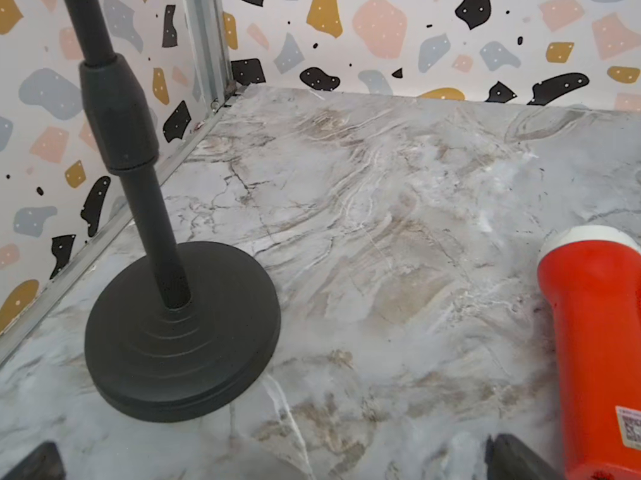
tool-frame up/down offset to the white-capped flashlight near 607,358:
down: 4 centimetres
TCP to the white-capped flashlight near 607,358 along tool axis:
7 centimetres
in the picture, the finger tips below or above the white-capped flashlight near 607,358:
below
